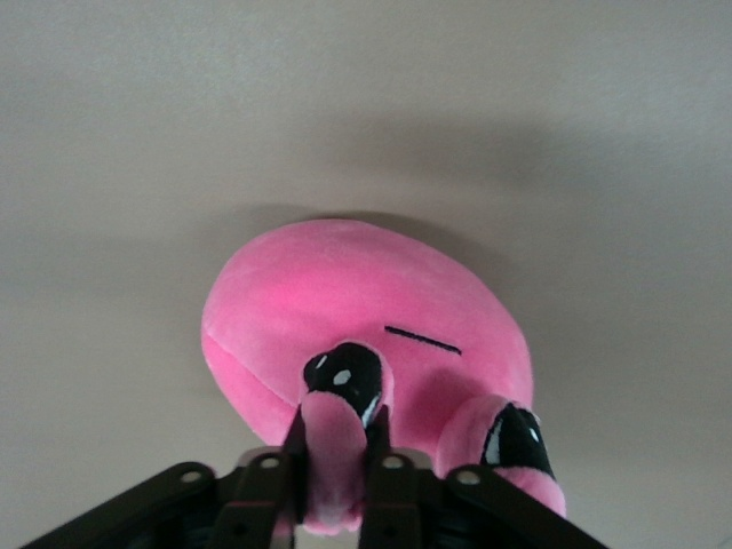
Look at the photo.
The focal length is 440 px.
Give me the direct distance from the point at 702,307 to the point at 454,284. Use cm. Number only. Answer: 22.5
Tell me which of the point at 387,60 and the point at 454,284 is more distant from the lens. Answer: point at 387,60
Which is farther from the spot the photo was taken from, the point at 273,504 or the point at 100,165? Answer: point at 100,165
Is it the point at 148,468 or the point at 702,307 that's farther from the camera? Answer: point at 148,468
Give me the range from the camera to the point at 40,423. Use cm. Number only. Answer: 34.9
Give me the direct distance from the point at 387,60 to the point at 100,165. Use cm. Number only. Answer: 18.7
